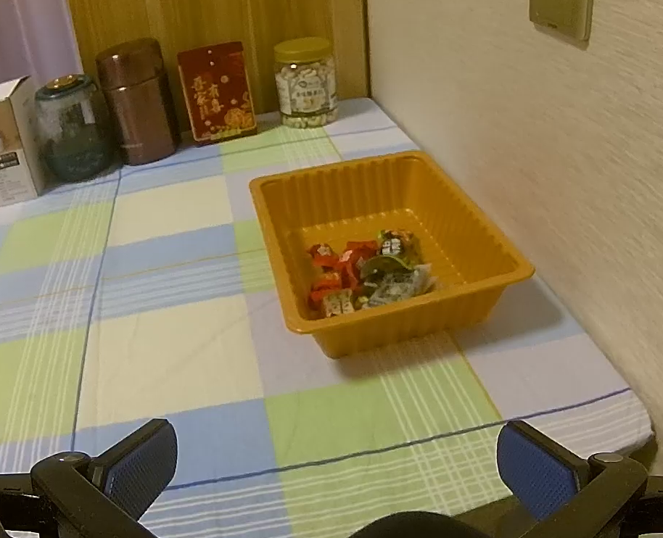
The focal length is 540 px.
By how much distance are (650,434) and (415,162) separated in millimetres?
401

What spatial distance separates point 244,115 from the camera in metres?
0.859

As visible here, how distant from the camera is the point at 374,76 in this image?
94.4 cm

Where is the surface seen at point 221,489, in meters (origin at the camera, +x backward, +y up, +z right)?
(-0.368, -0.160, -0.081)

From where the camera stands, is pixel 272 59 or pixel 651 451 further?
pixel 272 59

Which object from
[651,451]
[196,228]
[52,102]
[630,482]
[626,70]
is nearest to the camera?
[630,482]

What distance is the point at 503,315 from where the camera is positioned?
489 millimetres

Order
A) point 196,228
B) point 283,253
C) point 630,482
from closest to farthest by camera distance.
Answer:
point 630,482, point 283,253, point 196,228

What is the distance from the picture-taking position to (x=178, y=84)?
2.825ft

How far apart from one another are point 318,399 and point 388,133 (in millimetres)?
543

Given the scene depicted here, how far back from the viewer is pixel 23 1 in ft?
4.506

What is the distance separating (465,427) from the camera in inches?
15.49

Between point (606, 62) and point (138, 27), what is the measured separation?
744 millimetres

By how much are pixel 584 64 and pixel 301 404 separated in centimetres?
36.4

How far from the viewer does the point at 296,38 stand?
2.937 feet

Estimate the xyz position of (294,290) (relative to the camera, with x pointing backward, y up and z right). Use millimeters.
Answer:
(-463, -18, -32)

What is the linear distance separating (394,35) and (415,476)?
0.674 metres

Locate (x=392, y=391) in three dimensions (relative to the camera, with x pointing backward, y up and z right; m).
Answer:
(-0.430, -0.099, 0.050)

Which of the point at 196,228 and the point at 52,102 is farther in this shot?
the point at 52,102

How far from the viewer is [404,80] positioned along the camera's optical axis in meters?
0.811

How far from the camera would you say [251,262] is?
596 millimetres

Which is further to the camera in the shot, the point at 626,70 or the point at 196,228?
the point at 196,228

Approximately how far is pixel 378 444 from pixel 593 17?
373 mm
